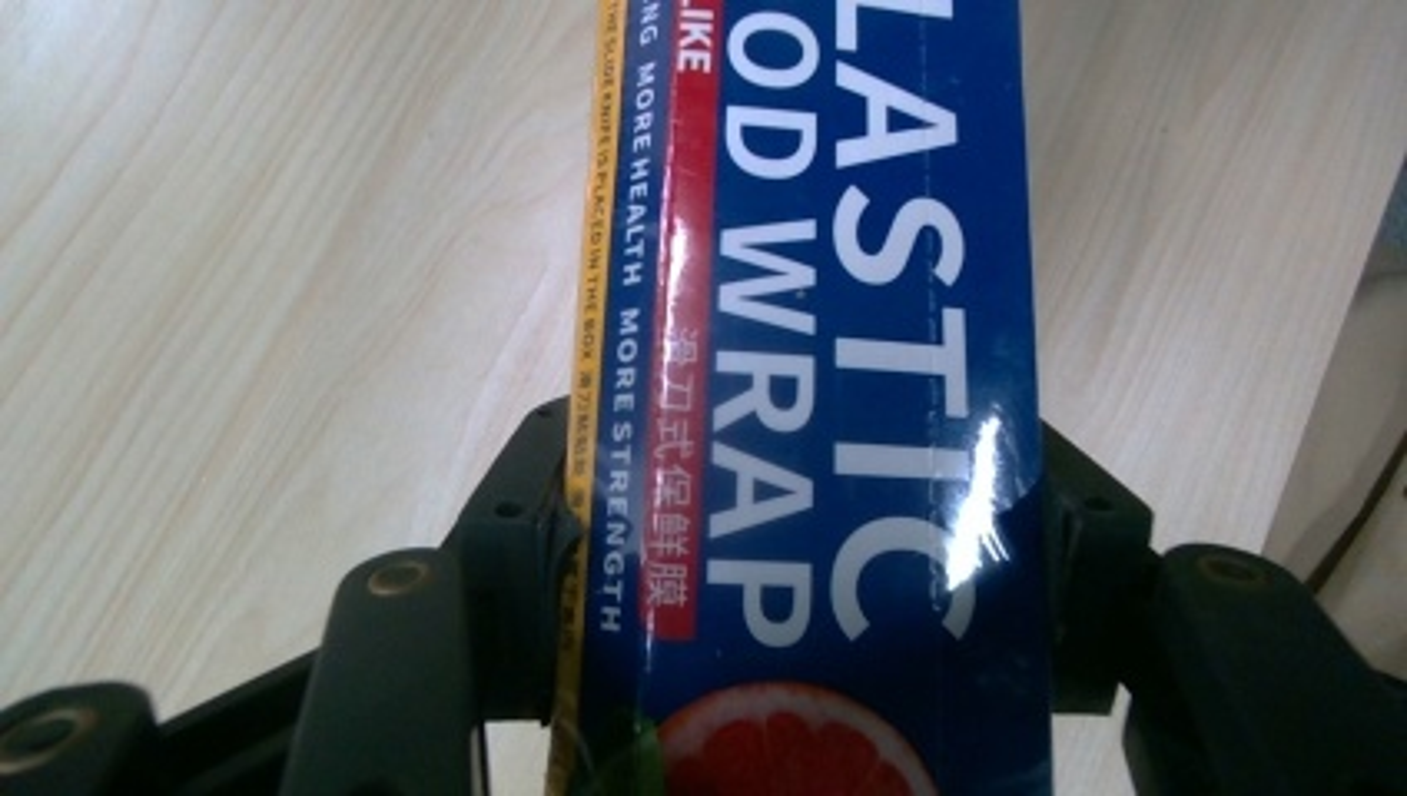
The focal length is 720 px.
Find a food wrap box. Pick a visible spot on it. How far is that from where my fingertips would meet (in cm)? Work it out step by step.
Where the fingertips would meet: at (769, 439), depth ≈ 11.2 cm
Food wrap box: at (808, 638), depth ≈ 7.0 cm
Forward = object depth − fingertip depth = 7.0 − 11.2 = -4.2 cm
Right of the fingertips ≈ 0.0 cm
Down from the fingertips ≈ 1.7 cm
Straight-line distance = √(forward² + right² + down²) = √((-4.2)² + 0.0² + 1.7²) = 4.5 cm
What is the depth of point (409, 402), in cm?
20.3
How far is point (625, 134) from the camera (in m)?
0.084
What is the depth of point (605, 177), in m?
0.084
